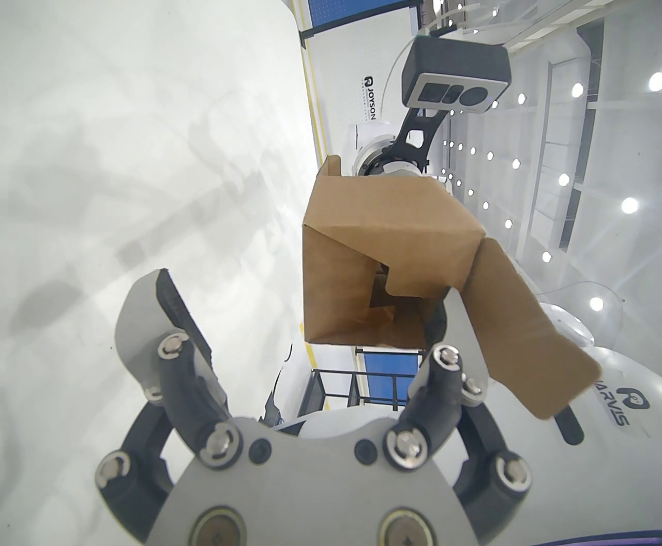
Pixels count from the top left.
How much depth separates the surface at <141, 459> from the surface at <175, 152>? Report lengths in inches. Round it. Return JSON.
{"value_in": 6}
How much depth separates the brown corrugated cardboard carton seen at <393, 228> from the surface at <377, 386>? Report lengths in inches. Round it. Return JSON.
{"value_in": 140}
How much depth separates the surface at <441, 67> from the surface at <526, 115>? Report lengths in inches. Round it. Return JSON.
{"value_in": 159}
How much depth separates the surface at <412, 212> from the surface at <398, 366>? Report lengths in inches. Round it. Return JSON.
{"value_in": 147}
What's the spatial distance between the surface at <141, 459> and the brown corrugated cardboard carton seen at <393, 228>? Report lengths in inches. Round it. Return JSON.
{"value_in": 5}
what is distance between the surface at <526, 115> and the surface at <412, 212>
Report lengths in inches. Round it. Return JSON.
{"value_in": 247}
